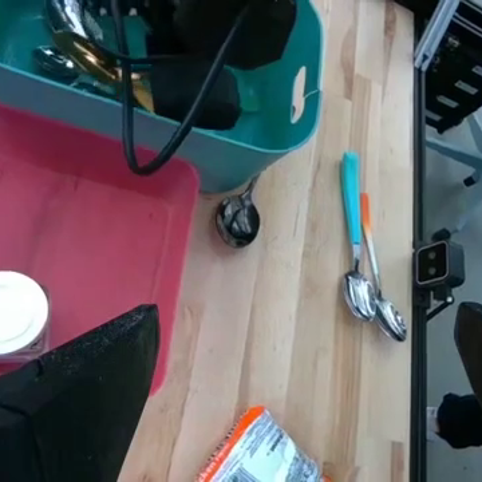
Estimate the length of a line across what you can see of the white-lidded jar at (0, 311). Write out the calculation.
True span ≈ 4.6 cm
Edges: (0, 271), (0, 360)
Span in the image = 360 - 271 = 89 px
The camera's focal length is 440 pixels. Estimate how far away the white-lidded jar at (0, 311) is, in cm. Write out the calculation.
Depth = focal length · true span / span in the image = 440 · 4.6 / 89 = 22.7 cm
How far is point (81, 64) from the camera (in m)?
0.380
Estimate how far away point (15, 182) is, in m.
0.351
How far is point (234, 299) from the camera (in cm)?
39.9
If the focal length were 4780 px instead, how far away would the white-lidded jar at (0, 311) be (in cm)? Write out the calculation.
Depth = focal length · true span / span in the image = 4780 · 4.6 / 89 = 247.1 cm
